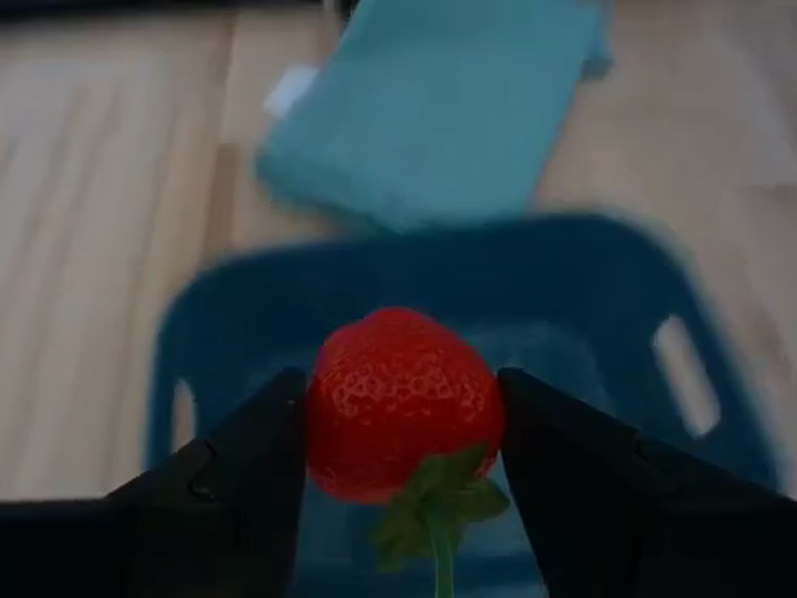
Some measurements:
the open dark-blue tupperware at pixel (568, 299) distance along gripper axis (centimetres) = 9.0
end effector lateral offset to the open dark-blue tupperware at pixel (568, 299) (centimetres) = right 6.8
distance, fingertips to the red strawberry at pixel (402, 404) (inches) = 0.7
